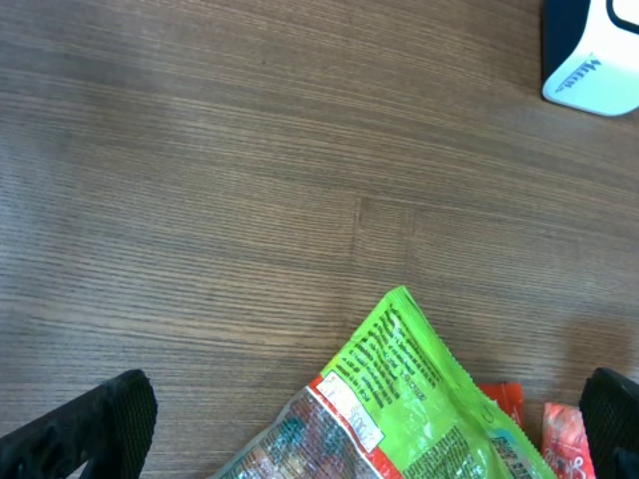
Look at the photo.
- Compute the lateral displacement of the green packet at pixel (392, 418) from the center of the fingertips. Roughly is fine.
- 1 cm to the right
- Figure out the distance from the fingertips to the red packet at pixel (563, 441). Roughly is fine.
- 21 cm
- Where is the green packet at pixel (392, 418) vertically relative to where my hand is pointing, in the wrist camera image? Roughly is fine.
- 11 cm down
